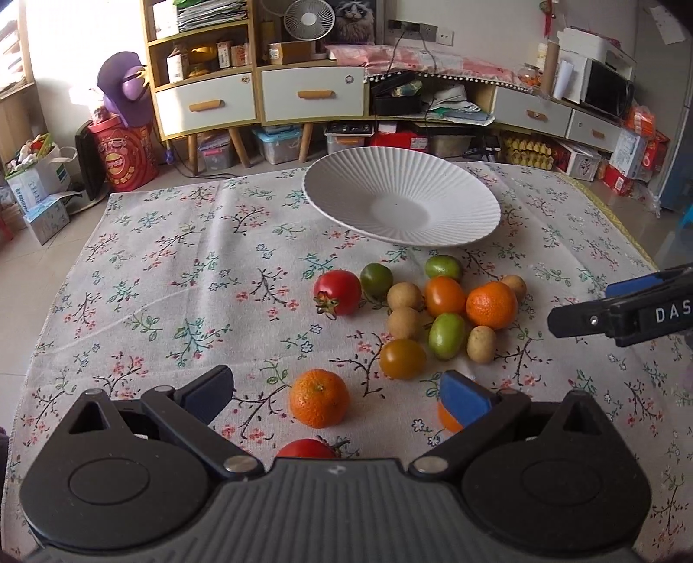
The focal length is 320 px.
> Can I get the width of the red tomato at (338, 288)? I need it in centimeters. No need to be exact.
4cm.
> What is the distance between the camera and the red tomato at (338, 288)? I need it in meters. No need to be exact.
0.24m.
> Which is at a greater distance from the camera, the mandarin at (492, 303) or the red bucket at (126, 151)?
The red bucket.
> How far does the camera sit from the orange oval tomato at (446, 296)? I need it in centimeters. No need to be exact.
24cm.
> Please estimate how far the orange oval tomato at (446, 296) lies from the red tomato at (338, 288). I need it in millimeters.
83mm.
